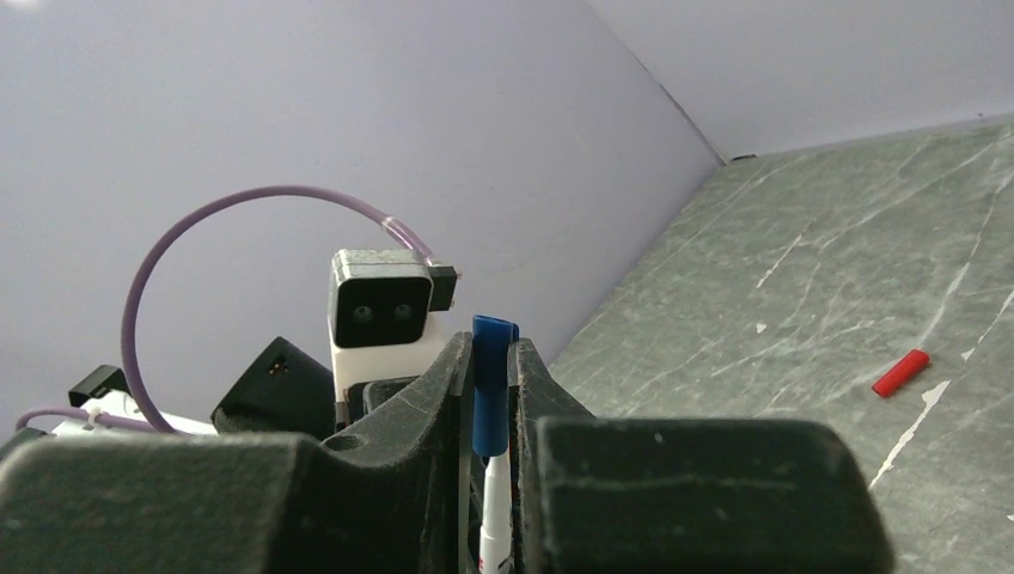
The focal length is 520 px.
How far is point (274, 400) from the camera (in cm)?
27.3
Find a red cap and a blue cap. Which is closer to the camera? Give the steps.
Red cap: at (901, 374), depth ≈ 37.4 cm
Blue cap: at (488, 383), depth ≈ 14.8 cm
Comparison: 14.8 < 37.4
Answer: blue cap
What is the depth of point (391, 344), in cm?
24.5
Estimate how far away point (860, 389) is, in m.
0.398
